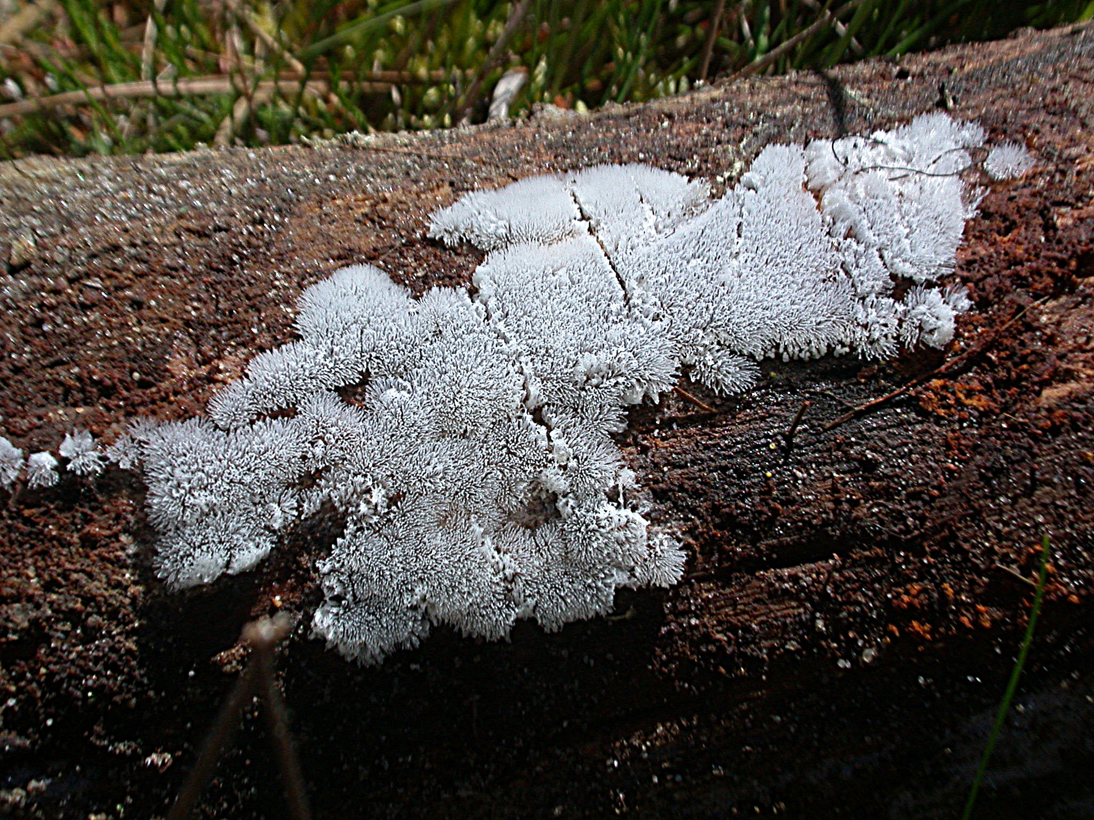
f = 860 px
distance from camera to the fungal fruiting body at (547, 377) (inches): 2.6
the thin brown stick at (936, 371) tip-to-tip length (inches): 0.8
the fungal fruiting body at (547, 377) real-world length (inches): 2.8
